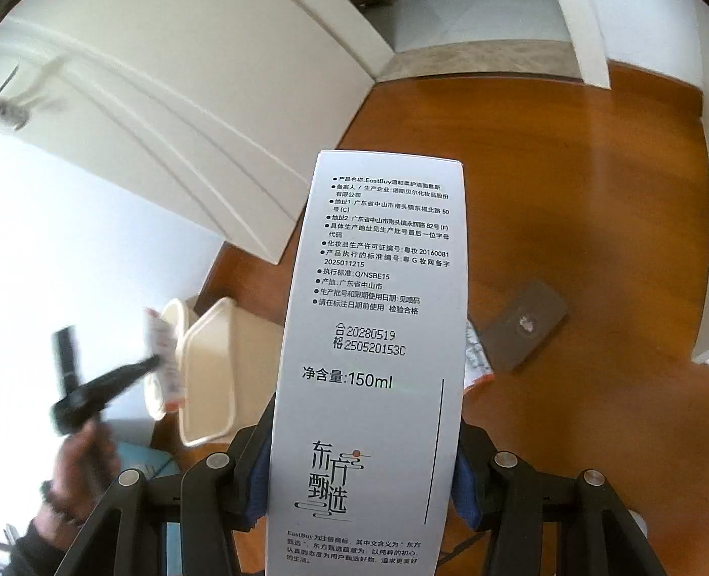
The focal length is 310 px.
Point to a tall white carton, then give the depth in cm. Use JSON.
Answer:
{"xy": [374, 358], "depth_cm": 8.5}

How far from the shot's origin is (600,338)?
347 millimetres

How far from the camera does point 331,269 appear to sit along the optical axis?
0.095 meters

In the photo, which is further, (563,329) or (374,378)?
(563,329)

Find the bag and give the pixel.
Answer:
(167, 382)

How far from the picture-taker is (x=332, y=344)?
8.8 cm

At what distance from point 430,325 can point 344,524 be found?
2.53 inches

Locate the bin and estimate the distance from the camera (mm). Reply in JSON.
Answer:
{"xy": [212, 369], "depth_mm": 599}

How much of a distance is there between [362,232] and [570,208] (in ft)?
1.698

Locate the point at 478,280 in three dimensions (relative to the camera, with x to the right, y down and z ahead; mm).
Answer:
(214, -16, 511)

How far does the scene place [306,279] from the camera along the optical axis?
0.312ft

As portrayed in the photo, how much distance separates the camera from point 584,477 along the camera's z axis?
5.4 centimetres

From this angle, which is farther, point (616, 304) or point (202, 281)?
point (202, 281)

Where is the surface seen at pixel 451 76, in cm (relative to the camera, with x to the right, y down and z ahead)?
(28.4, -64.8, 75.1)

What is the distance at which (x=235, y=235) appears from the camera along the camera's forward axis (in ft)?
2.552

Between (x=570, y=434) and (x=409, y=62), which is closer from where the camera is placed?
(x=570, y=434)

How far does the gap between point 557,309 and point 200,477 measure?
490 millimetres

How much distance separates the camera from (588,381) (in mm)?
338

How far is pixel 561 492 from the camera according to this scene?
0.055 metres

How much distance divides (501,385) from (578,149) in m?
0.482
